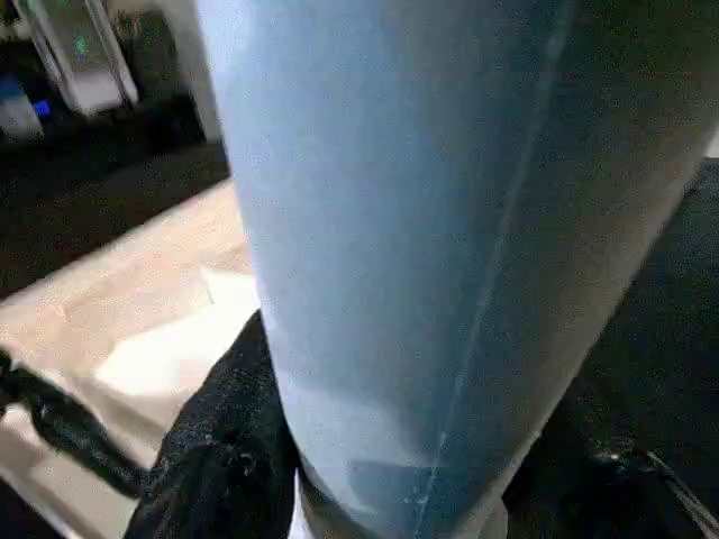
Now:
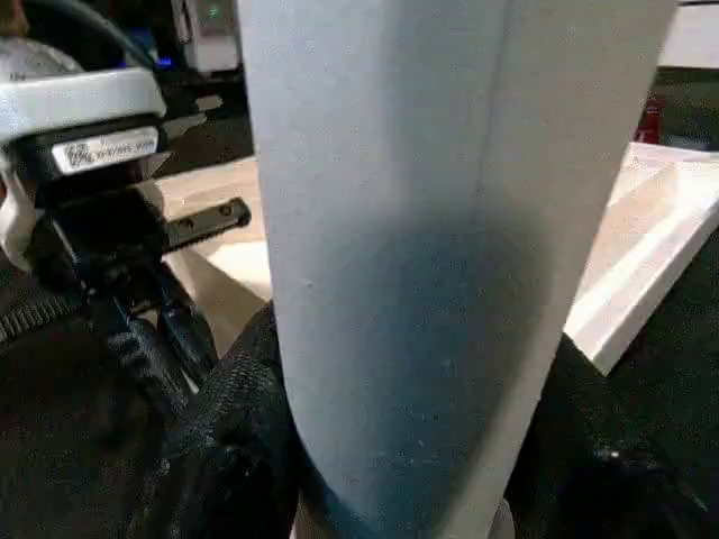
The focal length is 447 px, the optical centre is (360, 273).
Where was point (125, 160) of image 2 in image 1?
out of view
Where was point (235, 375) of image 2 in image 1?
on the gripper
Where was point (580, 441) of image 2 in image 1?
on the gripper
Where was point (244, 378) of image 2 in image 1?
on the gripper
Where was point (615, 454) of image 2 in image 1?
on the gripper
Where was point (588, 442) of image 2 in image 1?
on the gripper
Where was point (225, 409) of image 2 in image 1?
on the gripper
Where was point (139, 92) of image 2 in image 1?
out of view
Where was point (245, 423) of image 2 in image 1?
on the gripper
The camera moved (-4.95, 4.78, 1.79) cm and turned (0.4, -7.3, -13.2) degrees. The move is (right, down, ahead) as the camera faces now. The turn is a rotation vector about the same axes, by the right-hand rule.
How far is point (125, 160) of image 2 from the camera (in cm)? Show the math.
Match in image 1: out of view, so can't triangulate
Depth by eye ≈ 15.6 cm
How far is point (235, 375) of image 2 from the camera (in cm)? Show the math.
Match in image 1: it moves with the camera, so can't triangulate
Depth by eye ≈ 7.4 cm
